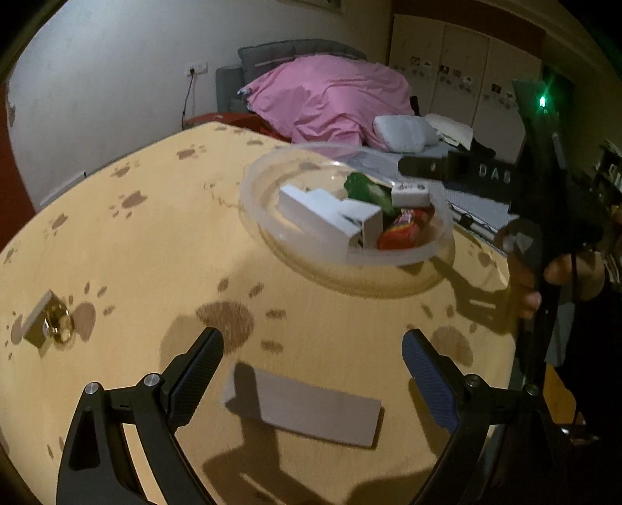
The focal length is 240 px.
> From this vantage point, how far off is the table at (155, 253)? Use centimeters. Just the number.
19.6
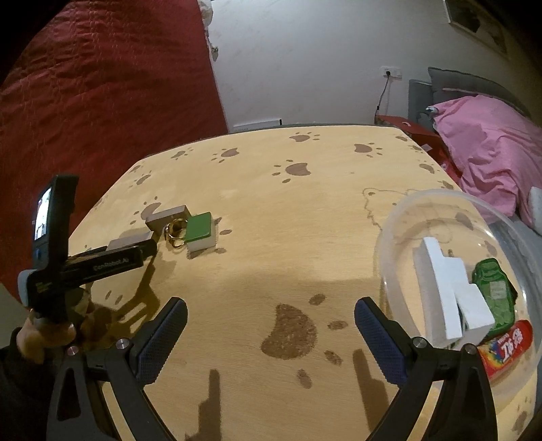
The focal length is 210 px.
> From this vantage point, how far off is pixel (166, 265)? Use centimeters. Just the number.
21.2
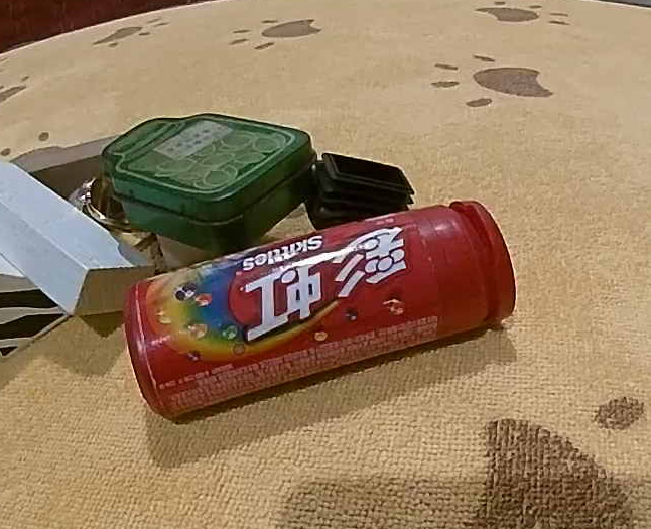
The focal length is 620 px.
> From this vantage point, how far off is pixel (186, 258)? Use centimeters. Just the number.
18.4
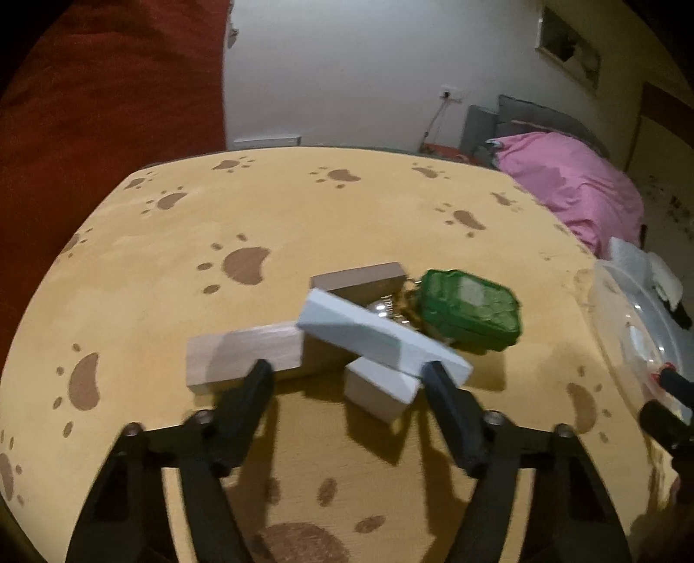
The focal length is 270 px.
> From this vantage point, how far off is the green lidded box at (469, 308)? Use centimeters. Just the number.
13.7
